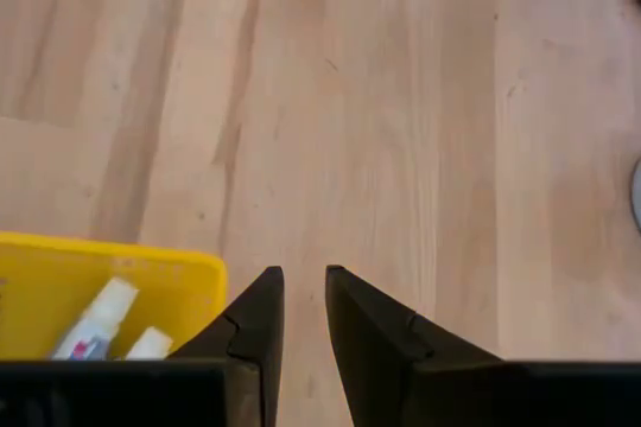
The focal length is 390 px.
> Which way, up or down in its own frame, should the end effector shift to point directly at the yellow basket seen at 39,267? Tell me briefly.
The gripper should go down.
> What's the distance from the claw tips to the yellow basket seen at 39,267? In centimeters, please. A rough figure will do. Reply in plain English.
Straight-line range from the fingertips to the yellow basket seen at 39,267: 13 cm.
